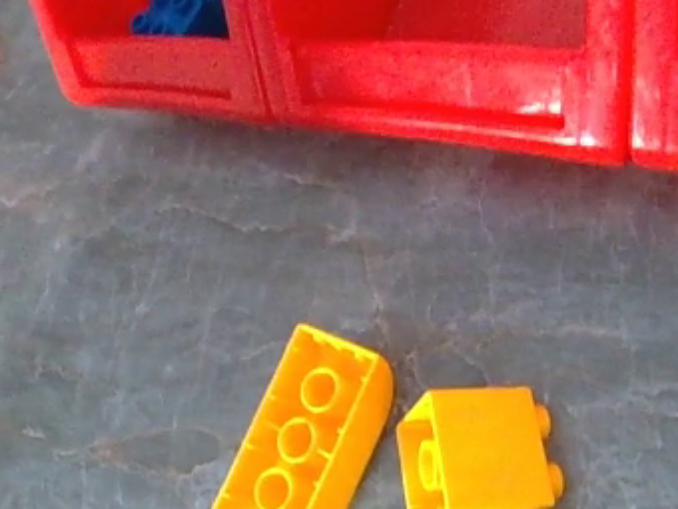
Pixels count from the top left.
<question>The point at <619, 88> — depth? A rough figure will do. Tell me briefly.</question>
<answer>About 19 centimetres from the camera.</answer>
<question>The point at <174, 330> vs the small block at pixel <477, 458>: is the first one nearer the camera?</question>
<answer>no</answer>
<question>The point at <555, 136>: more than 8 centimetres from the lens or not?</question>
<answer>yes</answer>
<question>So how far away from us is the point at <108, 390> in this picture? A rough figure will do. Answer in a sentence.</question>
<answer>The point at <108, 390> sits about 30 centimetres away.</answer>
